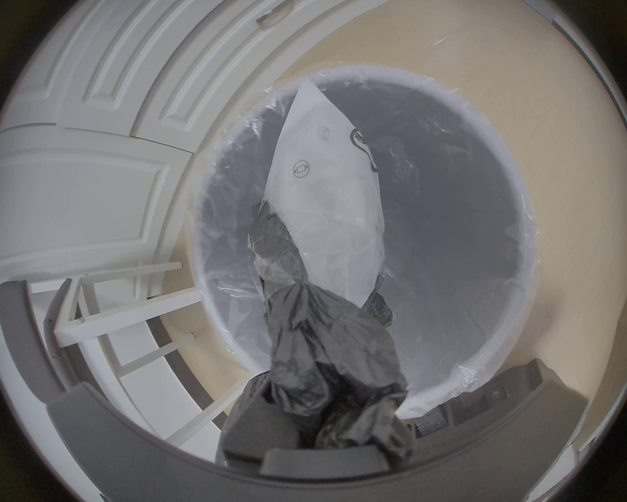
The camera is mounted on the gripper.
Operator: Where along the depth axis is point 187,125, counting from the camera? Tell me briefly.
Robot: 11.1 in from the camera.
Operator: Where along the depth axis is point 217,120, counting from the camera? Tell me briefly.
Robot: 13.1 in from the camera.
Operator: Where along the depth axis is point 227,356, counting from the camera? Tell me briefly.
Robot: 21.3 in from the camera.
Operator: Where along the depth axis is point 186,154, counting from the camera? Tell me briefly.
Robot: 13.4 in from the camera.
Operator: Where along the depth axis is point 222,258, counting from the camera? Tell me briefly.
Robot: 5.4 in from the camera.
